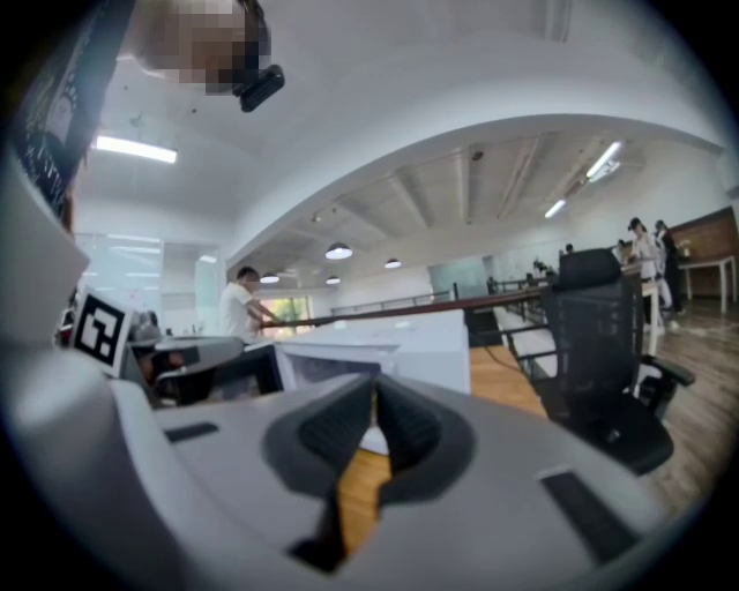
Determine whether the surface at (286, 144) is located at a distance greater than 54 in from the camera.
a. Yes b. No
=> a
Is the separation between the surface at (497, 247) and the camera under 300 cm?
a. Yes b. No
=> b
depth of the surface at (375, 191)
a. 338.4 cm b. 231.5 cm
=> a
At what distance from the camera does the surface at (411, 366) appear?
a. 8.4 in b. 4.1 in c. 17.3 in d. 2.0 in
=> a
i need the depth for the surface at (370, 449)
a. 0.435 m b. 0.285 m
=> b
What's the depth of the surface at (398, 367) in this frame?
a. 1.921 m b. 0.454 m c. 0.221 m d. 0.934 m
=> c
